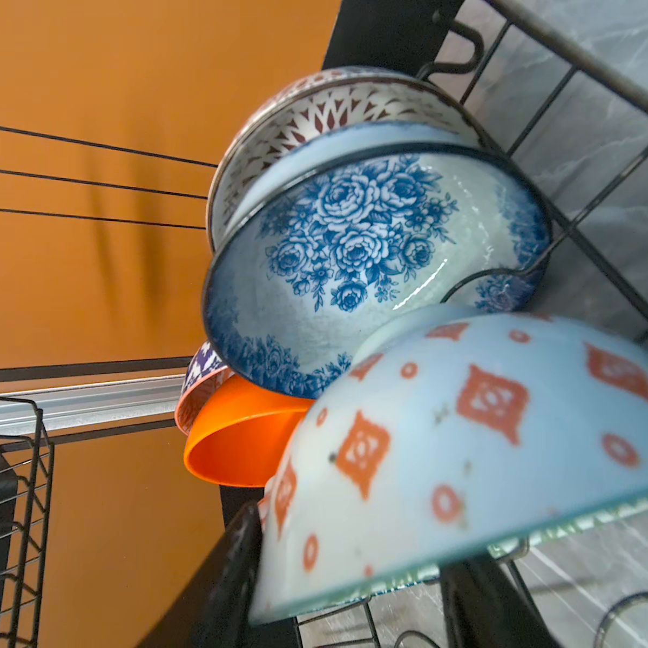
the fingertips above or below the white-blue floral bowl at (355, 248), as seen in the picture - below
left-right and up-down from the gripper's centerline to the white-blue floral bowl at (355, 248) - right 0.5 cm / up 3.7 cm
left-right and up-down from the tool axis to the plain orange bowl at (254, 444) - left 5.9 cm / down 9.1 cm
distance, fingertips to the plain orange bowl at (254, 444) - 15.9 cm
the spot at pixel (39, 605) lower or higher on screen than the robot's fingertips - lower
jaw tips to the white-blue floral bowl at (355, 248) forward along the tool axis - 10.0 cm
